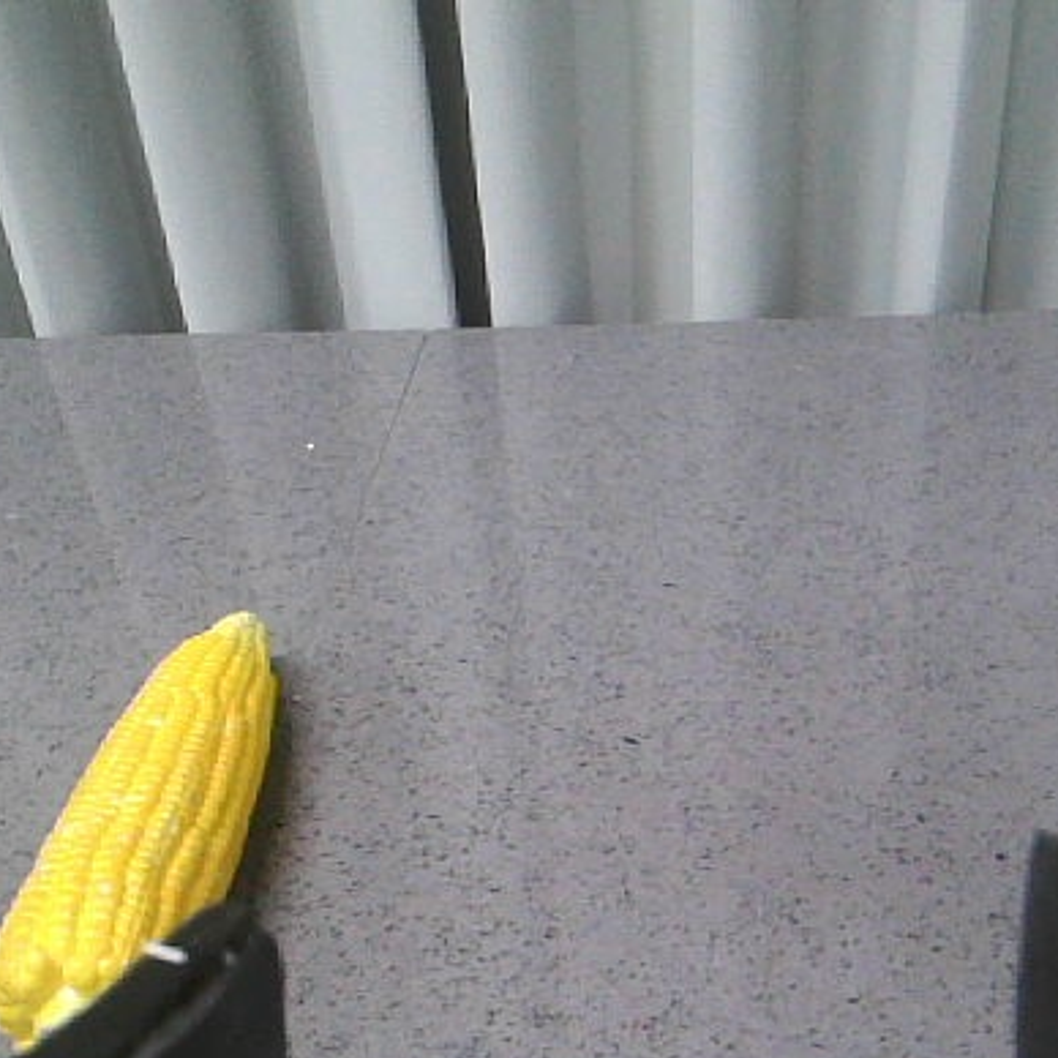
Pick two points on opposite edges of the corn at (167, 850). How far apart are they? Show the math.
True span ≈ 4.9 cm
Edges: (71, 795), (227, 884)
Span in pixels = √((227 − 71)² + (884 − 795)²) = 180 px
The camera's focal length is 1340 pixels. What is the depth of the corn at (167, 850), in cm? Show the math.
Distance = focal length × true span ÷ span in pixels = 1340 × 4.9 ÷ 180 = 36.5 cm
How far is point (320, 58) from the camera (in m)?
0.683
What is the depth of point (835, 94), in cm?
69.2
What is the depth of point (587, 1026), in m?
0.359
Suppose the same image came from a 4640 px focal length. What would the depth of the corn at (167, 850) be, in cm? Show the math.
Distance = focal length × true span ÷ span in pixels = 4640 × 4.9 ÷ 180 = 126.3 cm
